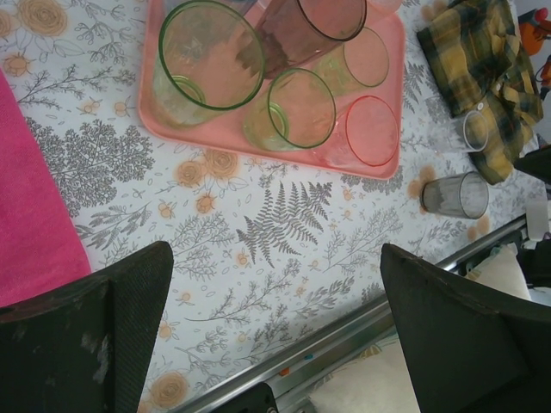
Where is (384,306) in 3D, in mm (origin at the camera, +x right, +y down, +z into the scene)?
(173, 154, 519)

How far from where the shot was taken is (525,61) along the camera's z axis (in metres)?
0.665

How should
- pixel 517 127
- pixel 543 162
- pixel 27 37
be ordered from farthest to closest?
1. pixel 517 127
2. pixel 543 162
3. pixel 27 37

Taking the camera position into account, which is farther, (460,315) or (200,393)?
(200,393)

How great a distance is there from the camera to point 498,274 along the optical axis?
512 millimetres

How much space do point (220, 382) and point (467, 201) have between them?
43.8 cm

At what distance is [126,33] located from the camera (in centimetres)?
35.6

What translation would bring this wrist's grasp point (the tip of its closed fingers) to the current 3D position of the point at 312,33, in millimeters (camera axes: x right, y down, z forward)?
(35, -174, 150)

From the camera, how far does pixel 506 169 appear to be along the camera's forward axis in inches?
24.66

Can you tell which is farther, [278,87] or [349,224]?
[349,224]

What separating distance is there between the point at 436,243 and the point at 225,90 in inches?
17.74

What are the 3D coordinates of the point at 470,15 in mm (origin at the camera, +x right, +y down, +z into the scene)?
(334, -324, 562)

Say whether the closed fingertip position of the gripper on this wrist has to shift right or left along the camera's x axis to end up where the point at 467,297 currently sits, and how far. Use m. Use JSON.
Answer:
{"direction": "right", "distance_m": 0.048}

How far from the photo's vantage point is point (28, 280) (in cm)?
28.8

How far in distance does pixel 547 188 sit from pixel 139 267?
964mm

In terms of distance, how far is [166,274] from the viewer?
141 millimetres

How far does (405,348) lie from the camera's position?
0.120 m

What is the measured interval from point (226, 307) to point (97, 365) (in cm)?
32.6

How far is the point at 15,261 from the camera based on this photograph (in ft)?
0.940

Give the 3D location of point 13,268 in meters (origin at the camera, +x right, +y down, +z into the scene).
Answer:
(-0.221, 0.052, 0.284)

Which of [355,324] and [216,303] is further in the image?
[355,324]

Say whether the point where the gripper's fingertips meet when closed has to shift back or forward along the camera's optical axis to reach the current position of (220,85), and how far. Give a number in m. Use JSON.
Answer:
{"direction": "forward", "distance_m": 0.191}

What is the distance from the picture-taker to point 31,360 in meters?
0.064

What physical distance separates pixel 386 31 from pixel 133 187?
1.466ft

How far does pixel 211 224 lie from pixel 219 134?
0.107 metres

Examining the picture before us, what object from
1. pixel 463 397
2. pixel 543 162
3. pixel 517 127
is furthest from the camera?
pixel 517 127

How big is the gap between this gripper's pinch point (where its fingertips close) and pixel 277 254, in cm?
29.0
